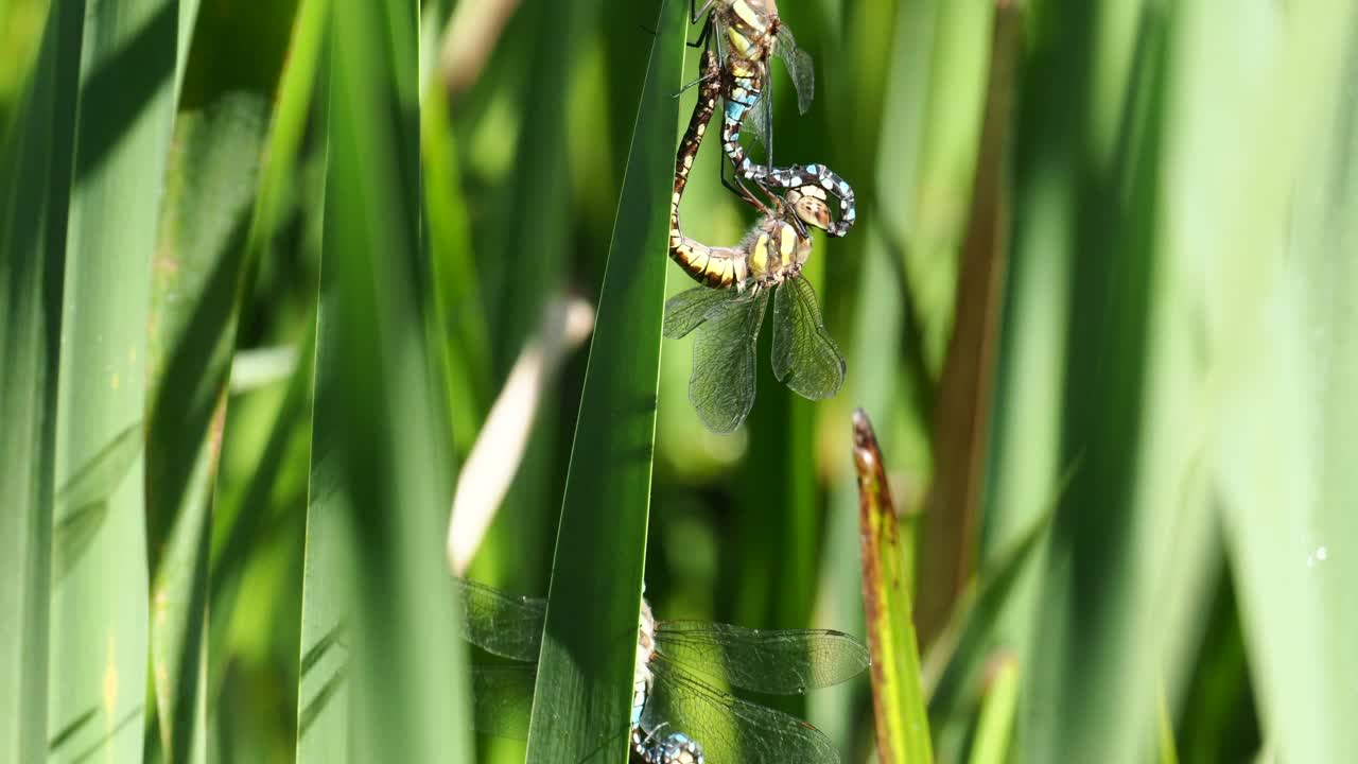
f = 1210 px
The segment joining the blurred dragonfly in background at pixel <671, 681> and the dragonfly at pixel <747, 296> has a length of 0.077 metres.
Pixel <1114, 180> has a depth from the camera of 0.201 metres.
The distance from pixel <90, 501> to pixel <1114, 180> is 0.169 metres.
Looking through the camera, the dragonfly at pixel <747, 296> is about 0.212 metres away.
